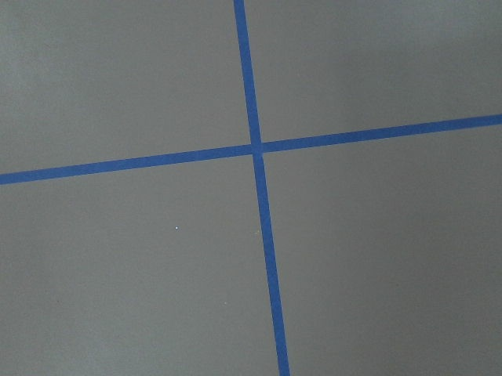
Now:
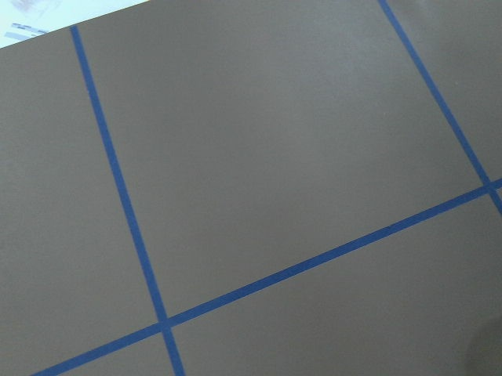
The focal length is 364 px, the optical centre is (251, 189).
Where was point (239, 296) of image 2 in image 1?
[342, 141]
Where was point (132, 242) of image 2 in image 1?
[239, 52]
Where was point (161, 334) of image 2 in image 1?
[251, 156]
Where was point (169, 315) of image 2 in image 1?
[263, 140]
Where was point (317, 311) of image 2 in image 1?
[420, 178]
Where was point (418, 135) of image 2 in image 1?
out of view
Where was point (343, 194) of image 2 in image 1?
[488, 61]
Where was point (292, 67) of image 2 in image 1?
out of view
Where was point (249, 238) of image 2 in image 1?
[369, 82]
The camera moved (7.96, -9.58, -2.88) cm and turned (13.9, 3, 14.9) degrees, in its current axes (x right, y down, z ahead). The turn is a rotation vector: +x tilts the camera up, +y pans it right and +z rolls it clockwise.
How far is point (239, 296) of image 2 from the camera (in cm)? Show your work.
In image 1: (342, 141)
Lens distortion: small
With the camera's turn undone = (342, 141) rotated by (-13.9, -3, -14.9) degrees = (318, 210)
Disparity in y = 210 - 296 = -86 px
Pixels from centre = 210 - 189 = 21 px
Depth = (focal length * move down - pixels from centre * move ahead) / disparity = (364 * (-9.58) - 21 * (-2.88)) / (-86) = (-3487.12 - (-60.48)) / (-86) = -3426.64 / (-86) = 39.8 cm
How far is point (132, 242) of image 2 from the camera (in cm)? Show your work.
In image 1: (239, 52)
Lens distortion: small
With the camera's turn undone = (239, 52) rotated by (-13.9, -3, -14.9) degrees = (199, 154)
Disparity in y = 154 - 242 = -88 px
Pixels from centre = 154 - 189 = -35 px
Depth = (focal length * move down - pixels from centre * move ahead) / disparity = (364 * (-9.58) - (-35) * (-2.88)) / (-88) = (-3487.12 - 100.8) / (-88) = -3587.92 / (-88) = 40.8 cm
